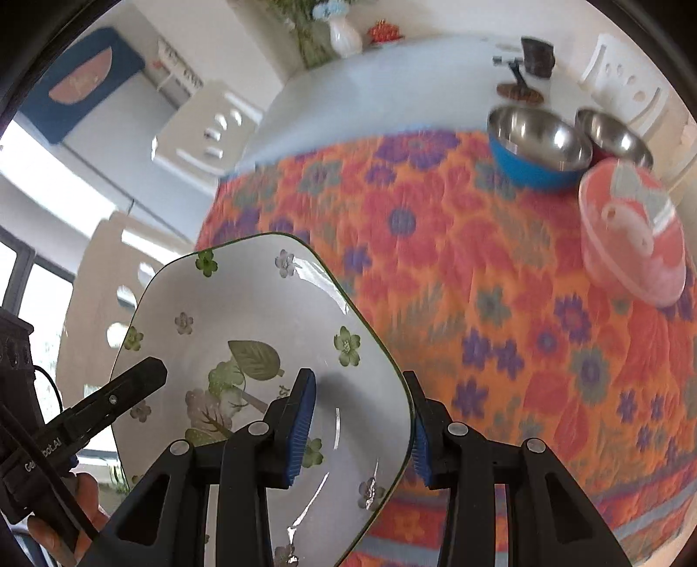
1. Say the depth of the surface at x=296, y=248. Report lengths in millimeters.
About 122 mm.
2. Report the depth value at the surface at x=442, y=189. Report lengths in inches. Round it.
About 10 in.
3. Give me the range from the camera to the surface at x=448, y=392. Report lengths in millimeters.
About 195 mm.
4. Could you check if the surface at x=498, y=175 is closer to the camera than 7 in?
No.
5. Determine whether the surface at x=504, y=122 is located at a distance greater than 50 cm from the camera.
No.
